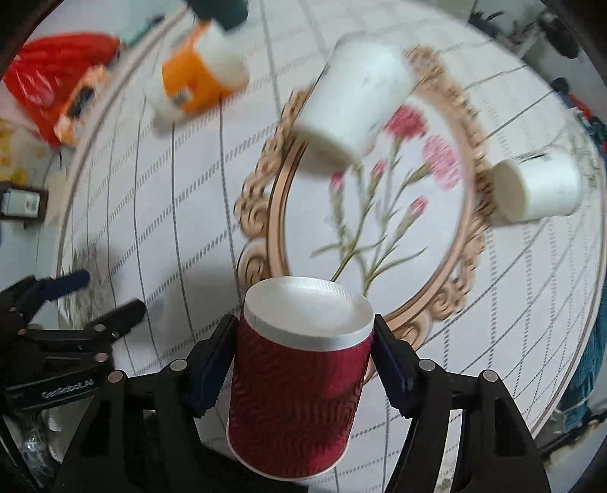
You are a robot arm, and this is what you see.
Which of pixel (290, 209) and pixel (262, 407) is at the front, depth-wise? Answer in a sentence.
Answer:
Pixel (262, 407) is nearer the lens.
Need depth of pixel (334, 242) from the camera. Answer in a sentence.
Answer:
That's 6.9 inches.
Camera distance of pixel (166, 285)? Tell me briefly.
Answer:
Estimated at 7.5 inches.
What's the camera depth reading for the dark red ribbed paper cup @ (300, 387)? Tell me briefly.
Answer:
Around 2.9 inches.
